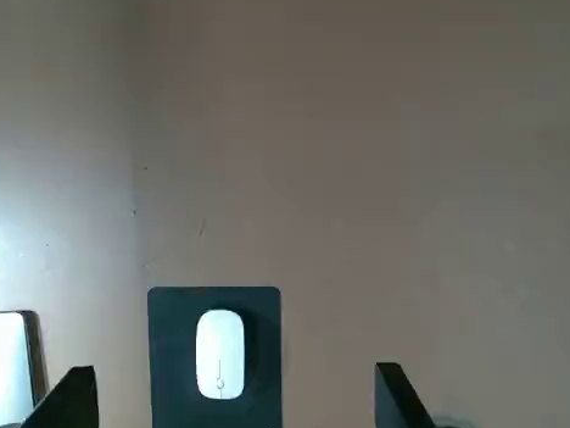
> How wide should I open the fingers to get around the white mouse?
A. 0.057 m
B. 0.028 m
A. 0.057 m
> how big is the white mouse lengthwise
A. 0.109 m
B. 0.059 m
A. 0.109 m
> Quick one: depth of the white mouse?
A. 0.156 m
B. 0.296 m
C. 0.561 m
C. 0.561 m
